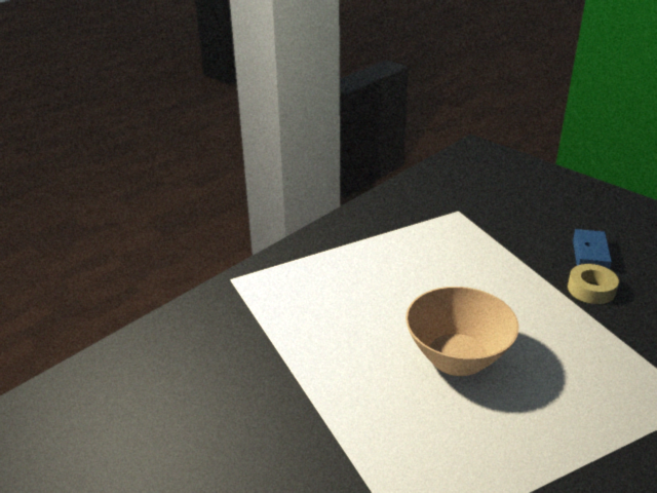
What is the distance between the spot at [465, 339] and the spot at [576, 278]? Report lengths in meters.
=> about 0.176 m
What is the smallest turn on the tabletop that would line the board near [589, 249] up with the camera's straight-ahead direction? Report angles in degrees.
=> about 11 deg
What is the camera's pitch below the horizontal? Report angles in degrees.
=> about 34 deg
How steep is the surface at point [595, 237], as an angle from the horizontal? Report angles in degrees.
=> about 1 deg
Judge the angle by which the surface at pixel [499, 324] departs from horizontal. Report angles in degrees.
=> about 62 deg
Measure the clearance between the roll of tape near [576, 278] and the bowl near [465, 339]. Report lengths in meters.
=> about 0.134 m
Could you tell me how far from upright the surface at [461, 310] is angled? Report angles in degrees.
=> about 30 deg
